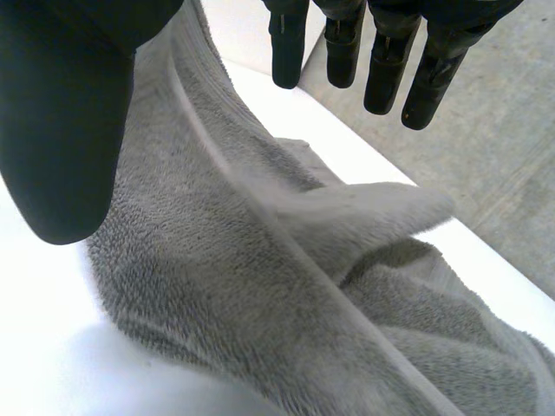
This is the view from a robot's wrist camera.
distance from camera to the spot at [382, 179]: 58.9cm
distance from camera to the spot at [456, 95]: 61.8cm
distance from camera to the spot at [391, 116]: 71.5cm
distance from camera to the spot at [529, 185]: 53.3cm
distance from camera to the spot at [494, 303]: 42.4cm
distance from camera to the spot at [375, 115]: 74.6cm
